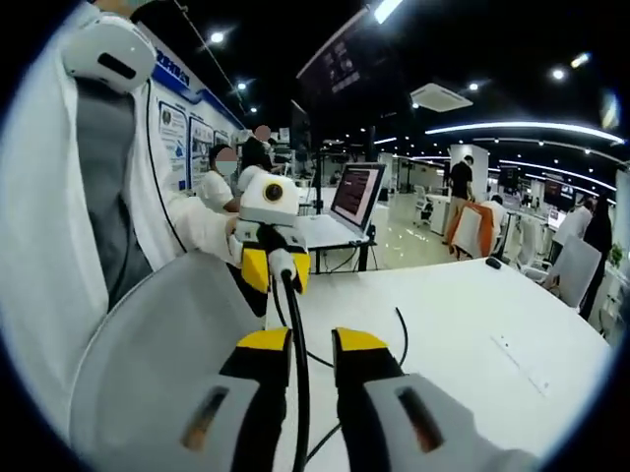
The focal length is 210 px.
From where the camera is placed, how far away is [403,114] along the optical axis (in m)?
0.431

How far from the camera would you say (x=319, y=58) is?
0.583 meters

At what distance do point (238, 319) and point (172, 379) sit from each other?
21.2 centimetres

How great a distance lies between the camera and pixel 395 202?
16.160 ft

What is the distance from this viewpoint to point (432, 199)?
371.1 centimetres

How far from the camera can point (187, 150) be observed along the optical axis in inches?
86.08

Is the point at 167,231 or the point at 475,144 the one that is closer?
the point at 167,231

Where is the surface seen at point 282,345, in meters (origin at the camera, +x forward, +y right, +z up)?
(0.085, -0.015, -0.050)

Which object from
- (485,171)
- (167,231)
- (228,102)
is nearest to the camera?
(167,231)

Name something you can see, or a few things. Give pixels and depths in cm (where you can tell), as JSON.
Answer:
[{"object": "laptop", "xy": [354, 196], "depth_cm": 74.6}, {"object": "cable", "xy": [303, 384]}]

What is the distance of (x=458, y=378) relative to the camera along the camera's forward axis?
0.897ft

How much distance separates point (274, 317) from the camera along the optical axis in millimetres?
503

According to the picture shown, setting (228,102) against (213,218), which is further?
(228,102)

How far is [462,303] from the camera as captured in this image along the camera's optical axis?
52.0 centimetres

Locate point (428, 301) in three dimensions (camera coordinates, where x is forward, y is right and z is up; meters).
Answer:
(0.553, 0.354, -0.202)

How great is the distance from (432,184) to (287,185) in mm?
5622

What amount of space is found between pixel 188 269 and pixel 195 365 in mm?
159

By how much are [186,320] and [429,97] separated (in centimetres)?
382.6
